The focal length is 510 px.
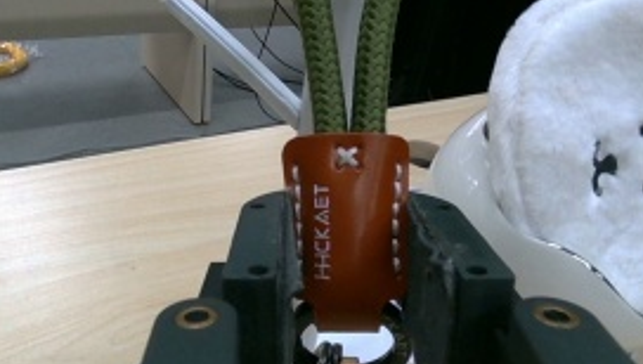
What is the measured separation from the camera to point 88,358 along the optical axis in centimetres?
22.4

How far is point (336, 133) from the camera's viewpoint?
0.098 m

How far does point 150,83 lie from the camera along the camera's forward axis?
192.4 cm

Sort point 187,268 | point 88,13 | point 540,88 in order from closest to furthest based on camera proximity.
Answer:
point 540,88 < point 187,268 < point 88,13

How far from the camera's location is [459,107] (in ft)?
1.792

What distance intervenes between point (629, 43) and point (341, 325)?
188 millimetres

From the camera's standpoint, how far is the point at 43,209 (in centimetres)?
30.3

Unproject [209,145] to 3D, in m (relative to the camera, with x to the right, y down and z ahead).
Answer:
(-0.087, -0.028, 0.397)

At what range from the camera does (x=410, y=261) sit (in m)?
0.096

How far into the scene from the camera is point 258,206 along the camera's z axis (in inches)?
3.93

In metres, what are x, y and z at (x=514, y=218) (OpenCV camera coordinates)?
(0.077, 0.015, 0.207)

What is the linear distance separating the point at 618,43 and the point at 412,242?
0.564 feet

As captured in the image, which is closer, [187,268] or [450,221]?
[450,221]

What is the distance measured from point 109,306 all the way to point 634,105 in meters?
0.258

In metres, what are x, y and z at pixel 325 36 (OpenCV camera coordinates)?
(0.001, -0.027, 0.097)

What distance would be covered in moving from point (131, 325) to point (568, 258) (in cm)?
19.7

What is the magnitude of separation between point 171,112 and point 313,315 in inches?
69.30

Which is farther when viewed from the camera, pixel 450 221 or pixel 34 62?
pixel 34 62

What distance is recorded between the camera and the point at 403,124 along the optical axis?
48.8cm

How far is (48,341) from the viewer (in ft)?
0.746

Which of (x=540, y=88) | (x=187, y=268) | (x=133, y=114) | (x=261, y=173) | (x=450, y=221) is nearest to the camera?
(x=450, y=221)

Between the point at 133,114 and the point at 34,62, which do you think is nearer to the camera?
the point at 133,114
